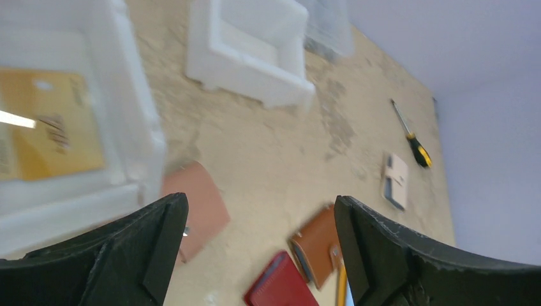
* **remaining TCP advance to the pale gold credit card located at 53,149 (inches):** 2.6
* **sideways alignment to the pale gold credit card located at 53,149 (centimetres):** left by 16.8
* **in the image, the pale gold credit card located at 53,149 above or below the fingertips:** above
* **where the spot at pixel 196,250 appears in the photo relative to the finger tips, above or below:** below
